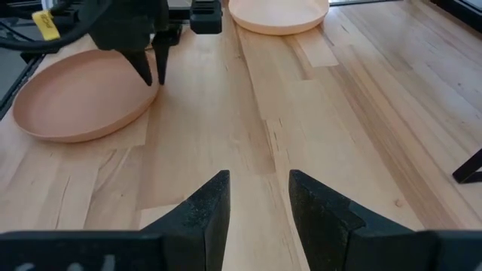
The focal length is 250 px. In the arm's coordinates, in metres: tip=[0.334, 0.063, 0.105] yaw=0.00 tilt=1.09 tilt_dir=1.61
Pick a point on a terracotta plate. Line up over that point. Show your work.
Terracotta plate: at (87, 95)
Where the gripper would land: (260, 254)
Offset right in the picture ≈ -0.226 m
Offset up in the picture ≈ 0.204 m
Picture right, in the arm's axes = (cos(yaw), sin(yaw)) = (cos(0.00), sin(0.00)) = (1.000, 0.000)
Picture up, in the arm's axes = (-sin(yaw), cos(yaw)) = (0.000, 1.000)
Move = offset right × picture right + offset up × picture up = -0.226 × (1.000, 0.000) + 0.204 × (0.000, 1.000) = (-0.226, 0.204) m
Target = tip + move = (0.334, 0.063) + (-0.226, 0.204) = (0.108, 0.267) m
Distance to move = √((-0.226)² + 0.204²) = 0.304 m
Lined up before the move (within 0.02 m)? 0.304 ≥ 0.02, so no
